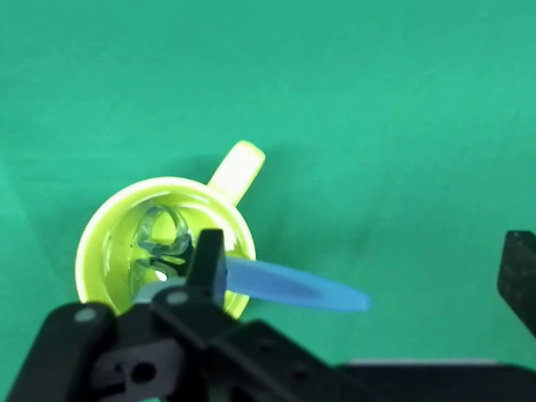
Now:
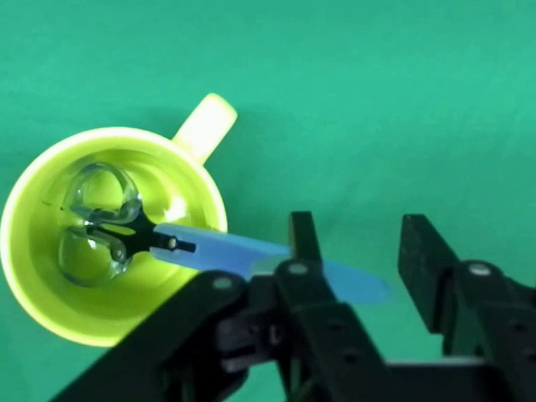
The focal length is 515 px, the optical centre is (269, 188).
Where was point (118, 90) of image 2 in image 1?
[165, 146]
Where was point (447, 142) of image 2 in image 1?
[458, 152]
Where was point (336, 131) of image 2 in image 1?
[357, 156]
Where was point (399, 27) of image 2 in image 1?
[401, 58]
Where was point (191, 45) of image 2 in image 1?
[222, 99]
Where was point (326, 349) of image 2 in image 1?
on the gripper
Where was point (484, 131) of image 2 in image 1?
[490, 139]
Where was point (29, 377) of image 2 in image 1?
out of view
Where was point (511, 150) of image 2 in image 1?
[517, 152]
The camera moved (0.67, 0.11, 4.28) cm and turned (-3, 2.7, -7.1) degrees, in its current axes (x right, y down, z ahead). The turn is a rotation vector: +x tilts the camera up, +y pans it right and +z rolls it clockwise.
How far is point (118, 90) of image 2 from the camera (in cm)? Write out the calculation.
Match in image 1: (165, 146)
Lens distortion: small
Corrected for the turn = (165, 146) rotated by (3, -2.7, 7.1) degrees = (147, 104)
Shift in x = 147 - 118 = 29 px
Pixels from centre = 147 - 269 = -122 px
Depth = (focal length * move right - pixels from centre * move ahead) / shift = (515 * 0.67 - (-122) * 4.28) / 29 = (345.05 - (-522.16)) / 29 = 867.21 / 29 = 29.9 cm
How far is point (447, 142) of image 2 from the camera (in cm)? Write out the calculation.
Match in image 1: (458, 152)
Lens distortion: small
Corrected for the turn = (458, 152) rotated by (3, -2.7, 7.1) degrees = (436, 148)
Shift in x = 436 - 447 = -11 px
Pixels from centre = 436 - 269 = 167 px
Depth = (focal length * move right - pixels from centre * move ahead) / shift = (515 * 0.67 - 167 * 4.28) / (-11) = (345.05 - 714.76) / (-11) = -369.71 / (-11) = 33.6 cm
